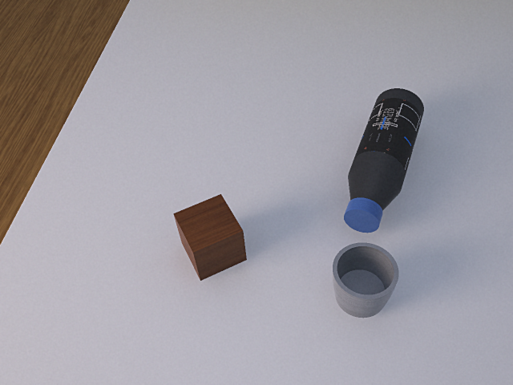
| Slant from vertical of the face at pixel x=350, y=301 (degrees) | 4 |
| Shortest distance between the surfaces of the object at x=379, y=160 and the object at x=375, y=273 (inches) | 1.1 |
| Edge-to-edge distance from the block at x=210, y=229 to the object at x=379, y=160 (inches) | 3.4 |
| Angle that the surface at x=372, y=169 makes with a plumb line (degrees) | 68 |
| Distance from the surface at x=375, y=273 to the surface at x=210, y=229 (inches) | 5.4 |
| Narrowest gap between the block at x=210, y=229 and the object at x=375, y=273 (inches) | 2.9 |
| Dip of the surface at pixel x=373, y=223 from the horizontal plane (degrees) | 90 |
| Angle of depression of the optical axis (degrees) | 50 |
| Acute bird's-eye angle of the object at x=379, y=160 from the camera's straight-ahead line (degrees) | 25 |
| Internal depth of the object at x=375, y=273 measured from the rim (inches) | 1.2 |
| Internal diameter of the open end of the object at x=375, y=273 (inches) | 1.7 |
